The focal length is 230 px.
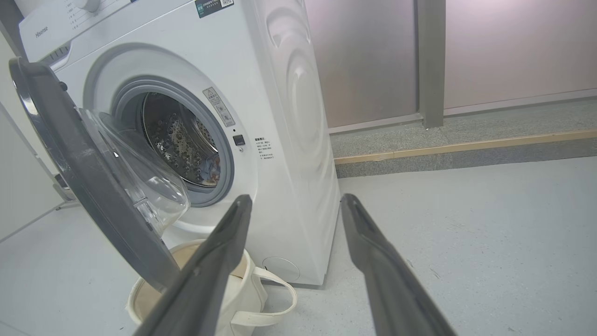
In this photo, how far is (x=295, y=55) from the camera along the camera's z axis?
0.565m

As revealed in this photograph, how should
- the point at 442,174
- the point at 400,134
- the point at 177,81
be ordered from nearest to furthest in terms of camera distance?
the point at 177,81 → the point at 442,174 → the point at 400,134

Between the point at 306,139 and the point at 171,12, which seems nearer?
the point at 171,12

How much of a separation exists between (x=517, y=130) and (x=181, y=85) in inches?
49.61

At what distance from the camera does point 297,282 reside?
25.23 inches

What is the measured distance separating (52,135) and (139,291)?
18.87 inches

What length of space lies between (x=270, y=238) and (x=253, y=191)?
0.138 metres

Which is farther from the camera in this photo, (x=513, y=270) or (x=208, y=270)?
(x=513, y=270)

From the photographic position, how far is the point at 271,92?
430 mm

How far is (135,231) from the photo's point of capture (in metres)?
0.282

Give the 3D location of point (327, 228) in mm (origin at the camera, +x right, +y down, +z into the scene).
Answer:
(97, 195, 717)

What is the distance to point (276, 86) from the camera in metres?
0.451

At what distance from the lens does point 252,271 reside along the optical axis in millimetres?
527

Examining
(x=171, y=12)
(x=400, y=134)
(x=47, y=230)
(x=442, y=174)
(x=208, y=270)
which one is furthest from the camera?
(x=47, y=230)

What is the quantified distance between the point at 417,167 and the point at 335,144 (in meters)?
0.422

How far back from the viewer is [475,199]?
32.10 inches

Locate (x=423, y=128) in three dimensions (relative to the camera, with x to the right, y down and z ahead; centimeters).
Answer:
(65.1, -19.4, 116.7)

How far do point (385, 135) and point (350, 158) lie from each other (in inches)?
10.54

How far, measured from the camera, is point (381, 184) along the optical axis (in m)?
1.030

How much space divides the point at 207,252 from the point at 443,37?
1296 millimetres

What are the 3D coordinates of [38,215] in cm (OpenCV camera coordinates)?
(-181.6, 34.8, 153.2)

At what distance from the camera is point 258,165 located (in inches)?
18.98
